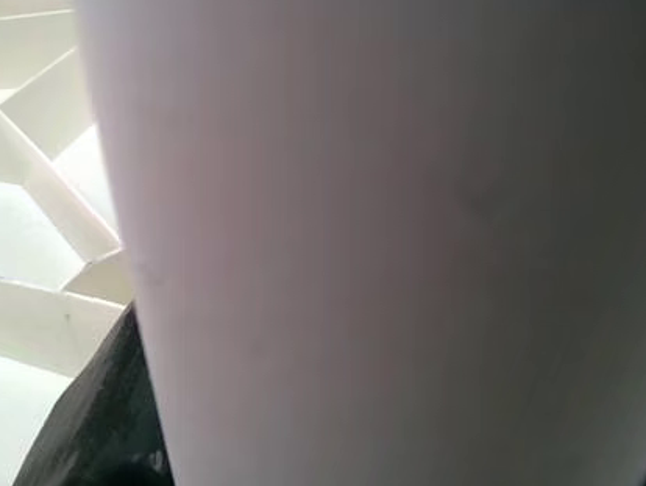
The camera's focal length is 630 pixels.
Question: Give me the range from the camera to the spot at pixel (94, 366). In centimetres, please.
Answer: 6.9

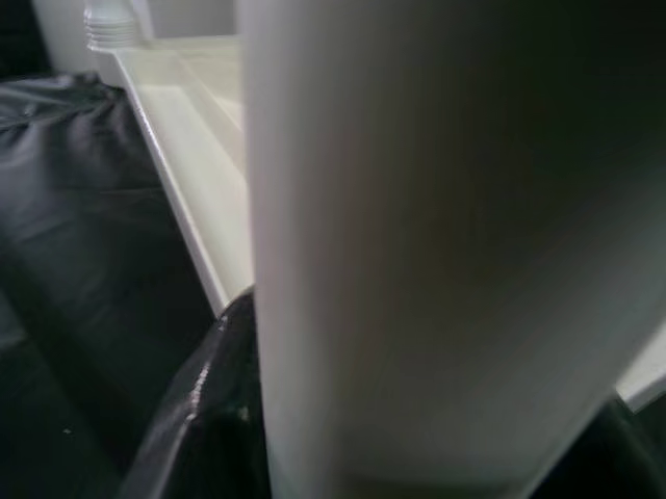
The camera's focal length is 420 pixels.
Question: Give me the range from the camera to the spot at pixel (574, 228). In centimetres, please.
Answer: 4.6

